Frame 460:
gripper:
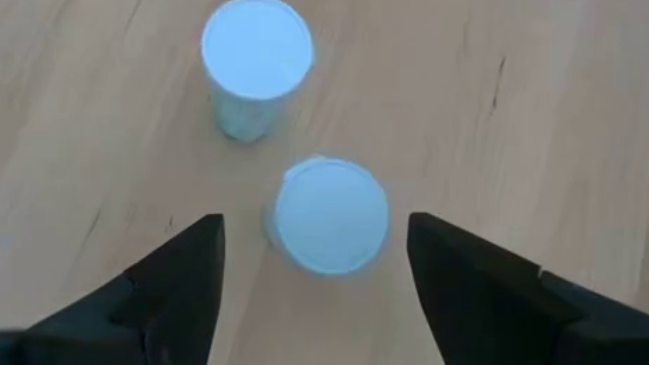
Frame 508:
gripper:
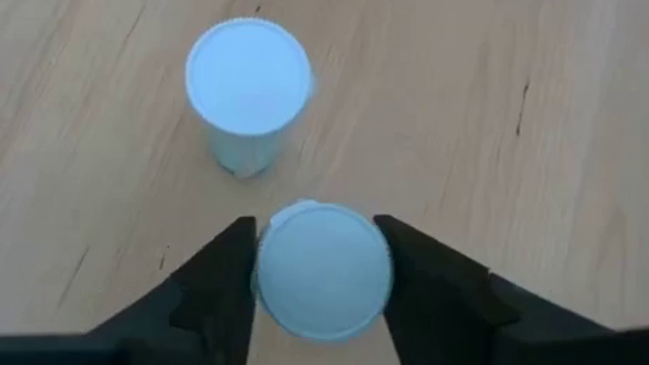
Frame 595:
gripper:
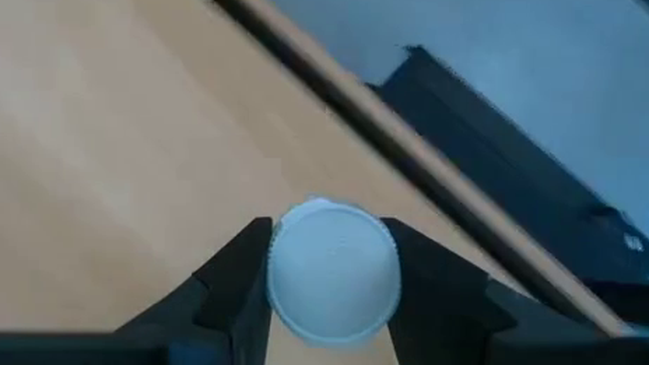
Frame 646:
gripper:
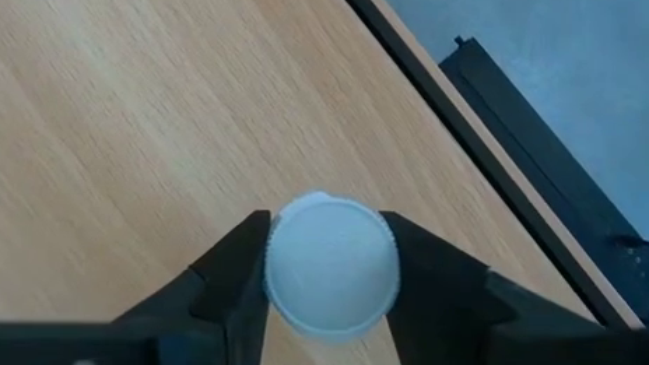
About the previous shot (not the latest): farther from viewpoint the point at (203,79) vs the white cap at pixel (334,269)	the point at (203,79)
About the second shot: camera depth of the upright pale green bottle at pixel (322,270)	8.8 cm
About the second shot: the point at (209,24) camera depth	15.5 cm
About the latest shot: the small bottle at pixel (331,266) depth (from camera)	8.9 cm
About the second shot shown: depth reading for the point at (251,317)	9.0 cm
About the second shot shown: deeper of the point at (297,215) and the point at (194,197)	the point at (194,197)
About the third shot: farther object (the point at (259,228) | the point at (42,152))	the point at (42,152)
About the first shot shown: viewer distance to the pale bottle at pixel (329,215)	10.2 cm
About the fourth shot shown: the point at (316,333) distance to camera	8.7 cm
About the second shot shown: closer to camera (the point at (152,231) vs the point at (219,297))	the point at (219,297)
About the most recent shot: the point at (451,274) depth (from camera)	7.7 cm
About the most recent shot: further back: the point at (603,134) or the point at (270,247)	the point at (603,134)
